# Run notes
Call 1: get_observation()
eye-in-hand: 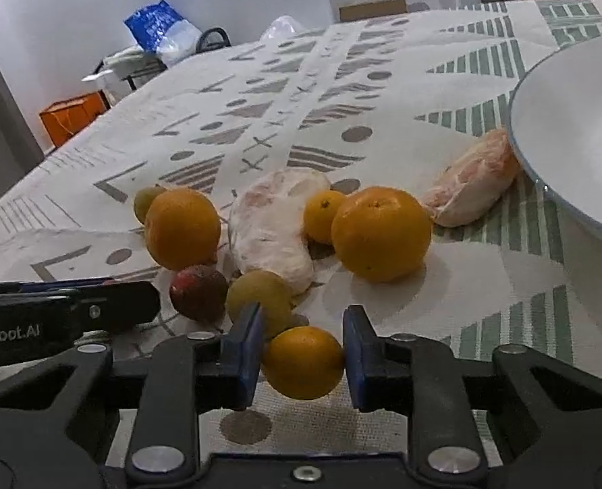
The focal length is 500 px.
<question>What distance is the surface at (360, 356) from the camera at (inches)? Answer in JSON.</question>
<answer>{"value_in": 4.0}</answer>
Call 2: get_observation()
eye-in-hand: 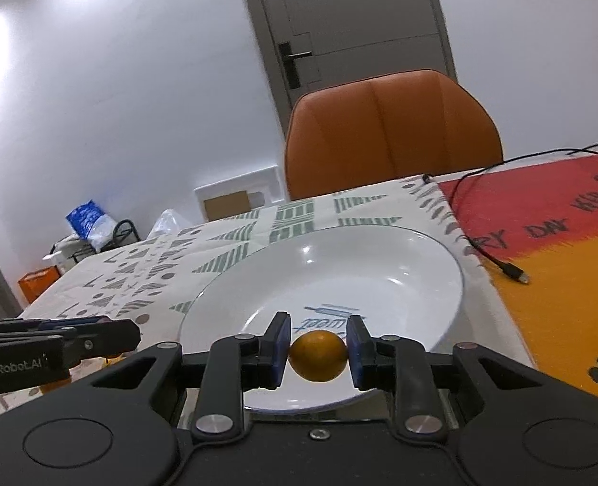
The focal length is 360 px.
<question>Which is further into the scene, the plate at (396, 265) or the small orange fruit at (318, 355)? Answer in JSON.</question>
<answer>{"value": "plate"}</answer>
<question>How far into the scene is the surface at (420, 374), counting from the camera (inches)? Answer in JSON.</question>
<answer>{"value_in": 2.9}</answer>
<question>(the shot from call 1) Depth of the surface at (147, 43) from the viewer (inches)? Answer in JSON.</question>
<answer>{"value_in": 70.8}</answer>
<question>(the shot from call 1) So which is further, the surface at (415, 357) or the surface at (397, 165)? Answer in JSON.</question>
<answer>{"value": "surface at (397, 165)"}</answer>
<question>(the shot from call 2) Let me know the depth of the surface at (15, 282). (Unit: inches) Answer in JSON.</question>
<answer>{"value_in": 86.2}</answer>
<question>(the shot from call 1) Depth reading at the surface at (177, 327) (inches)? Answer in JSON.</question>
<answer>{"value_in": 8.7}</answer>
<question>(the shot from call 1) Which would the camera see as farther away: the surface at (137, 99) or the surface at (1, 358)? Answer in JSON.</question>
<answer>{"value": "surface at (137, 99)"}</answer>
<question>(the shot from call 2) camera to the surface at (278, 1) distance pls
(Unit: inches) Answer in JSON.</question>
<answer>{"value_in": 54.7}</answer>
